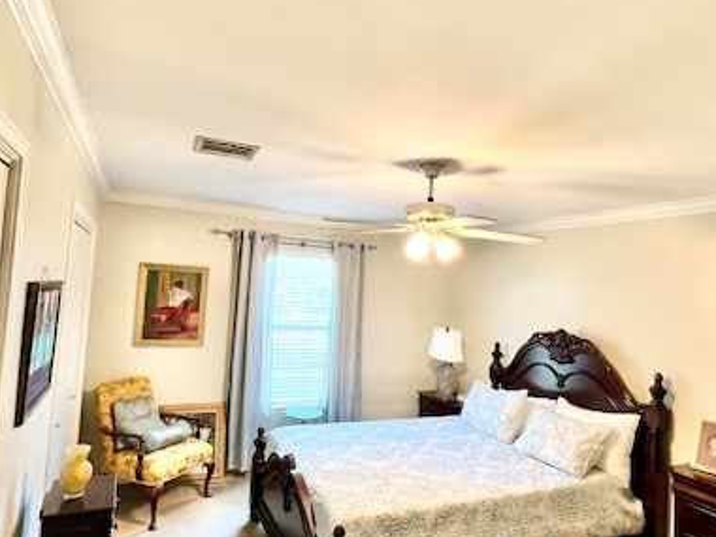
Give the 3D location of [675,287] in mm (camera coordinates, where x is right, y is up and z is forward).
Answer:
(2150, -125, 3296)

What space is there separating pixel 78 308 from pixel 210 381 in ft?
5.05

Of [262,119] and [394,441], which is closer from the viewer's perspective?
[262,119]

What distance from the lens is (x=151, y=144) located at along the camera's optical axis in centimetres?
273

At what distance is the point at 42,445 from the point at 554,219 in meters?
3.88

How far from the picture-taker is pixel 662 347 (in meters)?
3.35

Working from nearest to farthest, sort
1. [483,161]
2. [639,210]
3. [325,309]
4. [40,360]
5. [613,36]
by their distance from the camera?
[613,36]
[40,360]
[483,161]
[639,210]
[325,309]

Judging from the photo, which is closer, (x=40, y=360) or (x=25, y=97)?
(x=25, y=97)

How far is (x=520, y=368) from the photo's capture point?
4446mm

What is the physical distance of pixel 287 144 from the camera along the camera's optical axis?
253 centimetres

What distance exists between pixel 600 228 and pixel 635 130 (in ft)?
6.73

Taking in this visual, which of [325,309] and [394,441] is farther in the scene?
[325,309]

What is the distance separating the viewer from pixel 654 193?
3.07 m

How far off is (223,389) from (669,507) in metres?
3.62

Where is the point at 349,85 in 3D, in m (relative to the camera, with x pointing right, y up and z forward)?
(-0.03, 0.66, 1.79)

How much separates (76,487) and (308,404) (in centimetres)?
294

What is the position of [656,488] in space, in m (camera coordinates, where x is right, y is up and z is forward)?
(1.93, -1.42, 3.17)

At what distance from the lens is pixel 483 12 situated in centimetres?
128

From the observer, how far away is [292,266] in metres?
4.99

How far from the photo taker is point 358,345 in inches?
202

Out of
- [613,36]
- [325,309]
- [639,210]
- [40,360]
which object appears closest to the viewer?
[613,36]

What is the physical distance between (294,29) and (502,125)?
1002 millimetres

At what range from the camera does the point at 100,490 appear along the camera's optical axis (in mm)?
2298
